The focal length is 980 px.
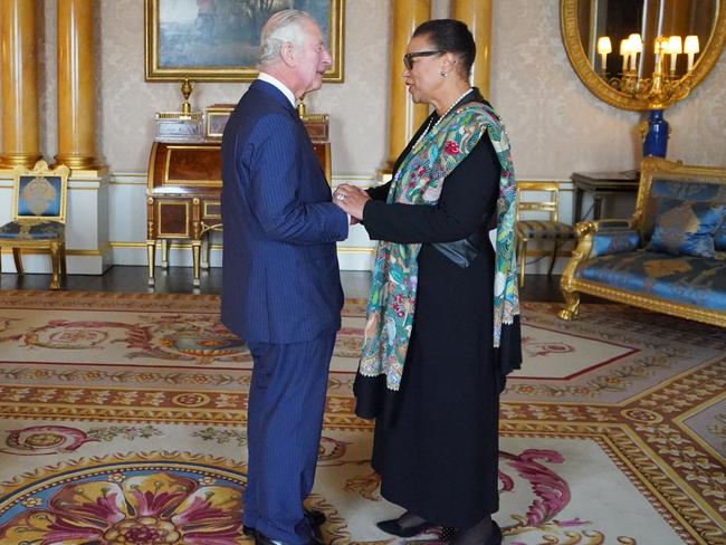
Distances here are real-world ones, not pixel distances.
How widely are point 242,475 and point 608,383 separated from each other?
2281 mm

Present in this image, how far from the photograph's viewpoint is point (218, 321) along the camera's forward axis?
6.37m

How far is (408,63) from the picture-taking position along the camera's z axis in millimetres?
2840

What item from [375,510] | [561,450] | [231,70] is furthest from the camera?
[231,70]

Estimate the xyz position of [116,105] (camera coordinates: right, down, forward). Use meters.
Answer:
(-2.14, -1.45, 8.51)

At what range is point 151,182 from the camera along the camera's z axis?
7773mm

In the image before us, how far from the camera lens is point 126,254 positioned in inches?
340

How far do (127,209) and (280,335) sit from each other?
613 centimetres

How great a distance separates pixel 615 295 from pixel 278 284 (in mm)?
4078

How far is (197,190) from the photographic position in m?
7.77

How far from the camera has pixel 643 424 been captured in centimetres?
447

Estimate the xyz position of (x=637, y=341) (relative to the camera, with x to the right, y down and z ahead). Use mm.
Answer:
(1721, 431, 6141)

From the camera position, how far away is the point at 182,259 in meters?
8.63

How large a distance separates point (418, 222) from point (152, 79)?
616 centimetres

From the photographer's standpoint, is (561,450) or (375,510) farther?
(561,450)

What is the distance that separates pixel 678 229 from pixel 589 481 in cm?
318

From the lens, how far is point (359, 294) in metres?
7.45

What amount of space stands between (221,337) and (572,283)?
242 cm

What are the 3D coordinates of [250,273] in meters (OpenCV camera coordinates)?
(-0.32, 0.00, 2.78)

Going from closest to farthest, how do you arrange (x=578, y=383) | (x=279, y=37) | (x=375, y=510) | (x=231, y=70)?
(x=279, y=37) → (x=375, y=510) → (x=578, y=383) → (x=231, y=70)

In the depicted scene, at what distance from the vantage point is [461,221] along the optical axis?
9.06ft

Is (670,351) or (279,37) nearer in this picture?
(279,37)

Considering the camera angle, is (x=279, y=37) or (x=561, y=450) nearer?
(x=279, y=37)
